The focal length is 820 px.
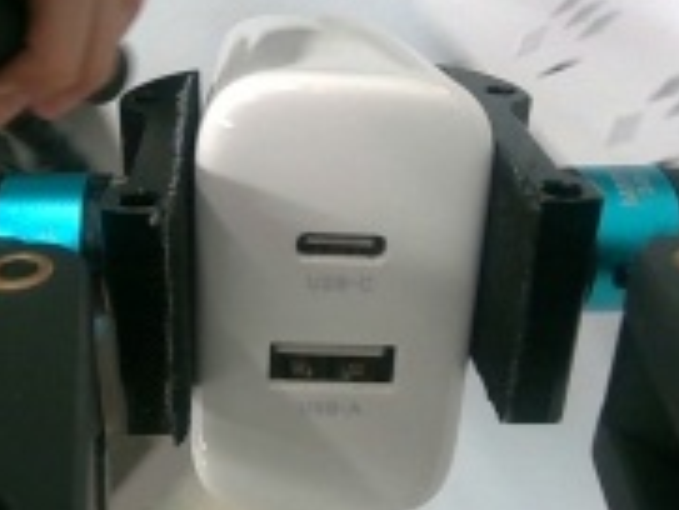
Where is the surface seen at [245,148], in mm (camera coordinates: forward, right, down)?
(90, -11, -12)

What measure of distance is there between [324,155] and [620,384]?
3.8 centimetres

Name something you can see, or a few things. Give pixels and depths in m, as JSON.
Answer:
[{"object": "white charger", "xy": [339, 271], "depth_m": 0.096}]

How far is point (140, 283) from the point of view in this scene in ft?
0.271

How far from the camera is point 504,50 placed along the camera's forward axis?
231mm

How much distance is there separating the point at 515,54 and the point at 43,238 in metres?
0.172

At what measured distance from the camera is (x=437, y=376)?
0.102 meters

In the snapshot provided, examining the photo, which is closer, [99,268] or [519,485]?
[99,268]

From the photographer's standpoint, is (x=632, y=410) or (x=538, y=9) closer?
(x=632, y=410)

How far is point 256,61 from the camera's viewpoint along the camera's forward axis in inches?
3.79

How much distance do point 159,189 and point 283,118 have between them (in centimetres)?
1.6

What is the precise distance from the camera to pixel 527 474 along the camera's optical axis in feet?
0.727

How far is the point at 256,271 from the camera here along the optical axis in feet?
0.313

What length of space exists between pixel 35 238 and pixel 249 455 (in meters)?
0.039

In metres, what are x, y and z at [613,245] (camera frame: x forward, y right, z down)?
(0.091, 0.029, -0.001)

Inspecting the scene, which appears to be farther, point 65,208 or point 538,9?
point 538,9

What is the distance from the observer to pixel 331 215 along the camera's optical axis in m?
0.093

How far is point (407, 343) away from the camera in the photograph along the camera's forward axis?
10.0 centimetres
